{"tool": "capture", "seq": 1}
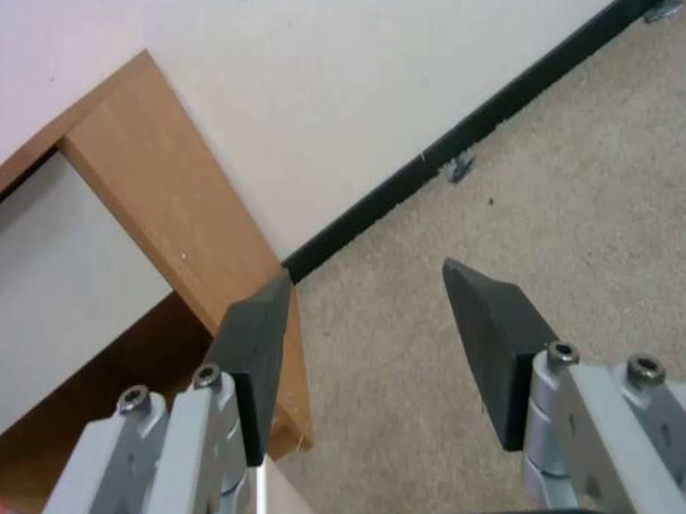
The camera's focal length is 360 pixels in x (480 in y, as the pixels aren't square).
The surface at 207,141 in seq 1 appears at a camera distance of 679 millimetres.
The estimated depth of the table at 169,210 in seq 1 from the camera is 448 millimetres.
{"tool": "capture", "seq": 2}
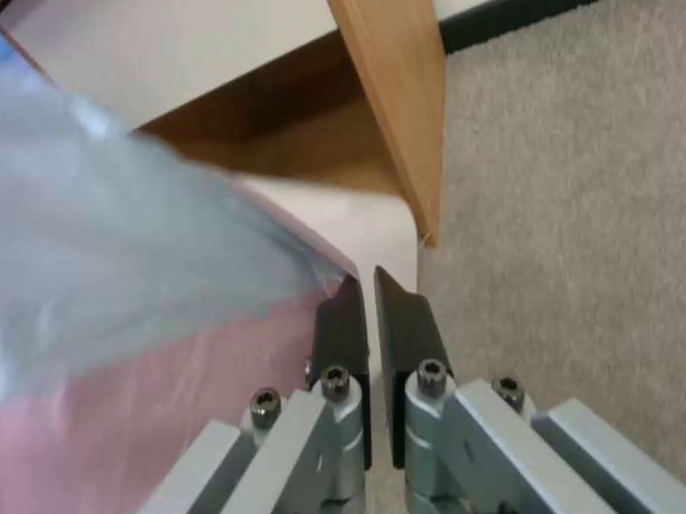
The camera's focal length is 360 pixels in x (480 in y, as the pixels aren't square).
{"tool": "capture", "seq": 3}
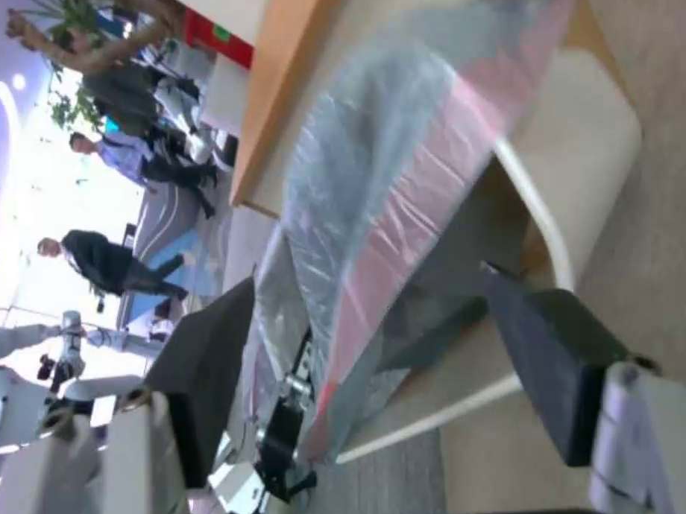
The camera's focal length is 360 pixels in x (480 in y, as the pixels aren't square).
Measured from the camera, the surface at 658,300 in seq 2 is 386 millimetres away.
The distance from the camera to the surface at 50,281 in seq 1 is 383 millimetres.
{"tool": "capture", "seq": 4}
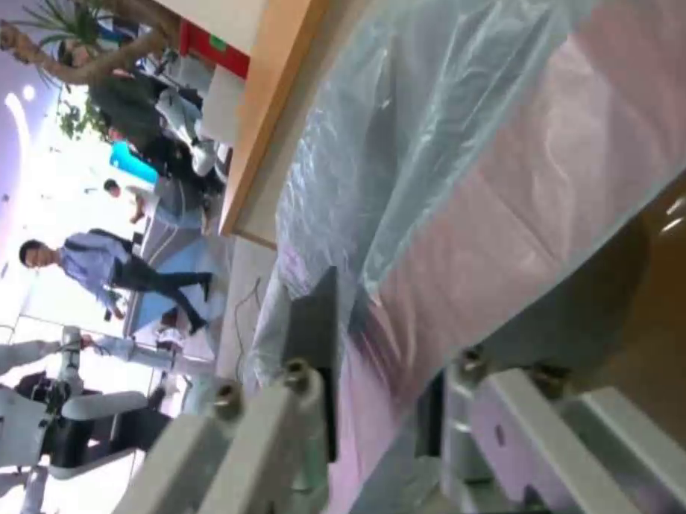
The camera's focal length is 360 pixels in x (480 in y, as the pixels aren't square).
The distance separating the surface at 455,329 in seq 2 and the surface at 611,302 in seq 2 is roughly 172 millimetres.
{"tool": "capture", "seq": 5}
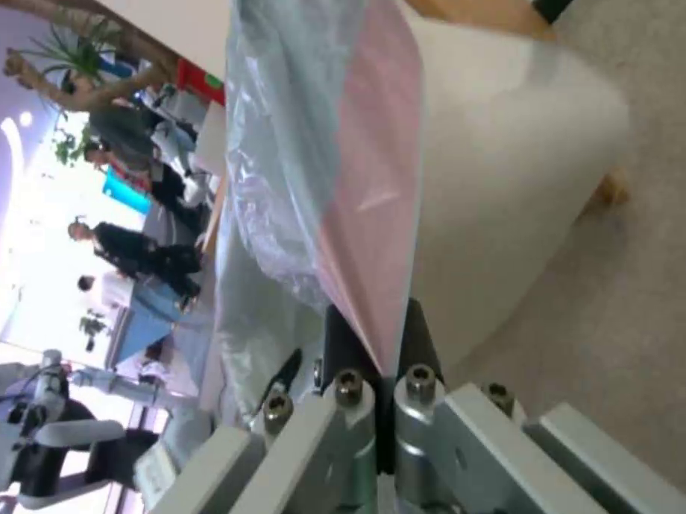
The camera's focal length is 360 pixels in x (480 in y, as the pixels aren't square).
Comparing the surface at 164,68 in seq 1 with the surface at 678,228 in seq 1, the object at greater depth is the surface at 164,68 in seq 1.
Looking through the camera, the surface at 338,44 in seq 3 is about 408 millimetres away.
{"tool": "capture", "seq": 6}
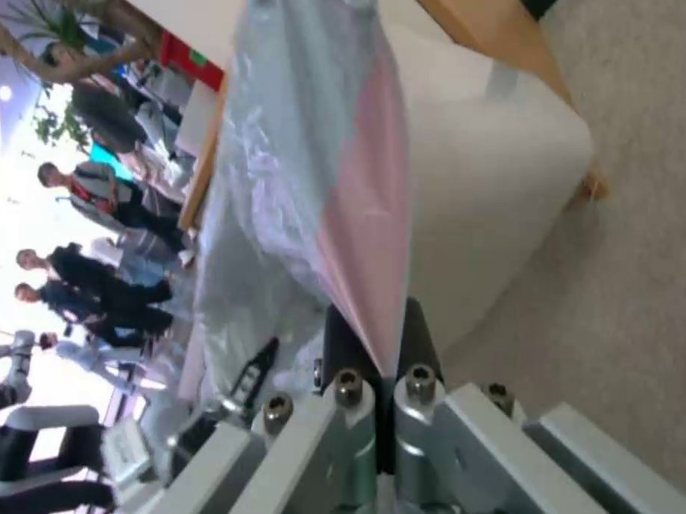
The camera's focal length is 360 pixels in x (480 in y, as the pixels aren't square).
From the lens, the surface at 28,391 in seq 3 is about 1529 millimetres away.
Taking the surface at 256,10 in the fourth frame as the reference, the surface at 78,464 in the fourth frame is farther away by 1059 millimetres.
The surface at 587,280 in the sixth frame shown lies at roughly 469 millimetres from the camera.
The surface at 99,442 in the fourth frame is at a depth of 1902 millimetres.
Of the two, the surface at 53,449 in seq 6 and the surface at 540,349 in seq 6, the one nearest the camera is the surface at 540,349 in seq 6.
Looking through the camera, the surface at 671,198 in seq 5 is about 437 millimetres away.
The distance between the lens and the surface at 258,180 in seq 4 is 445 millimetres.
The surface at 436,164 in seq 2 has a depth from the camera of 562 millimetres.
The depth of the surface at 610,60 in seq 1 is 748 millimetres.
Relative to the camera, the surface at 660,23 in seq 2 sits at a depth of 524 millimetres.
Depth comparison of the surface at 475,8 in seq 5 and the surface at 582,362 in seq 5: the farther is the surface at 582,362 in seq 5.
